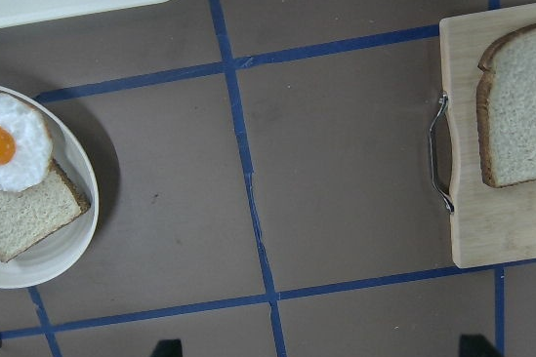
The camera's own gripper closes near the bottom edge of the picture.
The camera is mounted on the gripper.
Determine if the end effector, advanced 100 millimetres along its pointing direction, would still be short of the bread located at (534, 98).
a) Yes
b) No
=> a
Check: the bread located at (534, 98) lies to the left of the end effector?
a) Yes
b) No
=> b
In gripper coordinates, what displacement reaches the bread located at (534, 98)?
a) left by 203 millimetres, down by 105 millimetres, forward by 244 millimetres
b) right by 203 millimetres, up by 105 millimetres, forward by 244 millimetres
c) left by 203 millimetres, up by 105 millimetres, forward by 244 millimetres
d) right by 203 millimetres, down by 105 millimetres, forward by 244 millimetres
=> b
